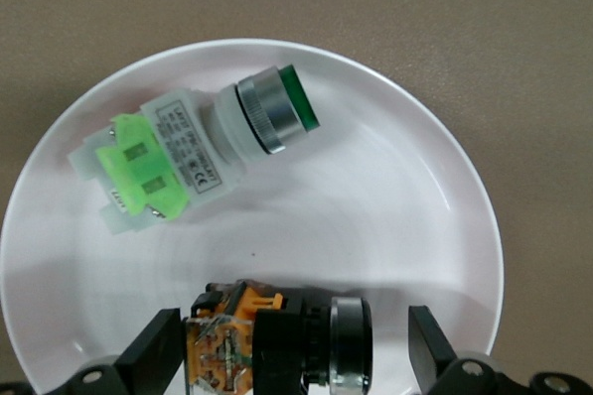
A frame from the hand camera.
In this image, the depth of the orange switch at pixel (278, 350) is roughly 0.13 metres.
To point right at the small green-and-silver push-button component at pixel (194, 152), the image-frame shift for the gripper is up.
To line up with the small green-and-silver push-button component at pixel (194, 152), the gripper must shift left.
